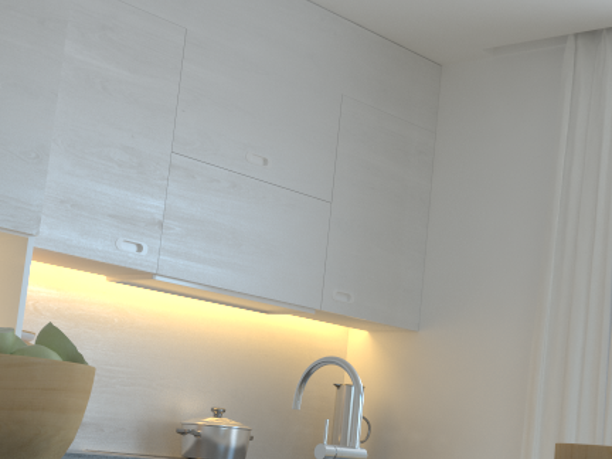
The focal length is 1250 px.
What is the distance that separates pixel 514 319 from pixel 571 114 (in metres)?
0.83

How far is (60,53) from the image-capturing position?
12.2 feet

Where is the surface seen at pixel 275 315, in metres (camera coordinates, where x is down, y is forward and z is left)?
(0.35, 5.13, 0.12)

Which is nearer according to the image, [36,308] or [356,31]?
[36,308]

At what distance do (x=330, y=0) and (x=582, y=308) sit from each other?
4.91 feet

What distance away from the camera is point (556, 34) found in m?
4.85

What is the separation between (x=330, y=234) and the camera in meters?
4.82

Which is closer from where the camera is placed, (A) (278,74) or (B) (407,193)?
(A) (278,74)

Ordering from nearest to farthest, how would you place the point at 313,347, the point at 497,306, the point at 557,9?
the point at 557,9 → the point at 497,306 → the point at 313,347

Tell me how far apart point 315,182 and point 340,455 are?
290cm

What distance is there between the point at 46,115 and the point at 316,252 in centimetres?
140

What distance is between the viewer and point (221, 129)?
4438 millimetres

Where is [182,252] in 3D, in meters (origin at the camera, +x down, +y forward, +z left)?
(0.08, 4.28, 0.42)

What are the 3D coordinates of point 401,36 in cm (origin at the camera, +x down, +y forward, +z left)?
(-78, 507, -39)

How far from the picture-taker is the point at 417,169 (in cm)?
522

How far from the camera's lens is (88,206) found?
4008 mm

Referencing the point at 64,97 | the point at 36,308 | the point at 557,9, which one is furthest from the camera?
the point at 557,9

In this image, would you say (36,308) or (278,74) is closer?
(36,308)

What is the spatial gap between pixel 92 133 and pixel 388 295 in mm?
1537

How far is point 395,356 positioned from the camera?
523cm

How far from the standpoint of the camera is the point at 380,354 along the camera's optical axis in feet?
17.4

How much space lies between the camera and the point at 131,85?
4.16m

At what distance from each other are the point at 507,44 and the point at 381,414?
161 cm
